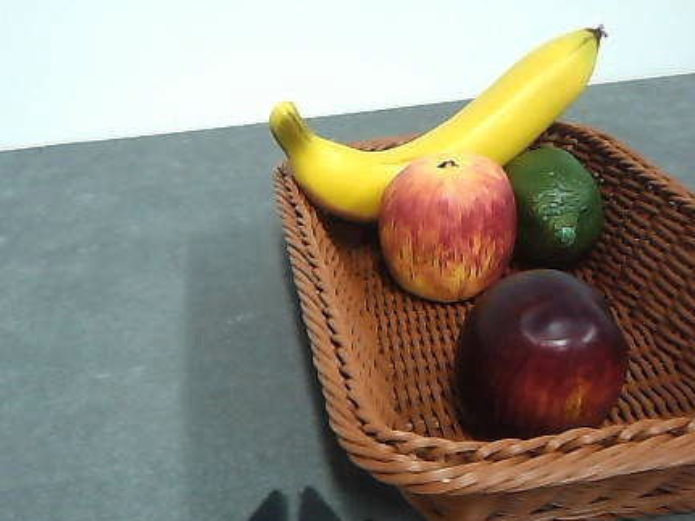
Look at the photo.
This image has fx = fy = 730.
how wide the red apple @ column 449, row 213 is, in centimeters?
6.5 cm

